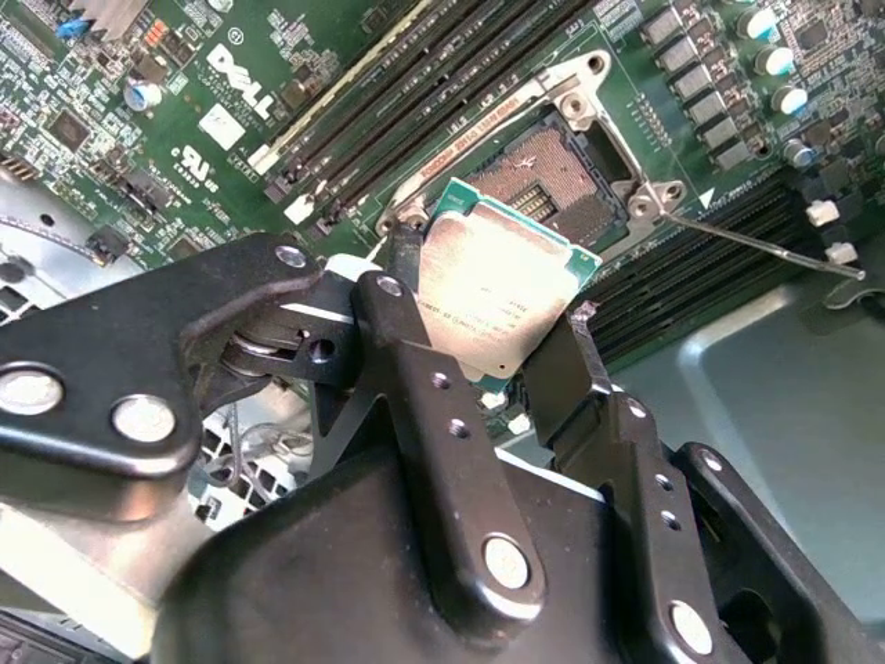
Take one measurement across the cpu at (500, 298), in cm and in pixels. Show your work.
Actual span ≈ 4.1 cm
Endpoints: (421, 252), (551, 327)
Span in the image = sqrt((551 - 421)^2 + (327 - 252)^2) = 150 px
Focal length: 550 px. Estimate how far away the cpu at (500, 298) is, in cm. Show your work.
Distance = focal length * actual span / span in the image = 550 * 4.1 / 150 = 15.0 cm
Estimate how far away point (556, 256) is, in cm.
14.1
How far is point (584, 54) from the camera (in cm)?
17.8
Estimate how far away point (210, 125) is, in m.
0.198
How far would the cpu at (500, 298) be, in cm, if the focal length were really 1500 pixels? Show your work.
Distance = focal length * actual span / span in the image = 1500 * 4.1 / 150 = 41.0 cm
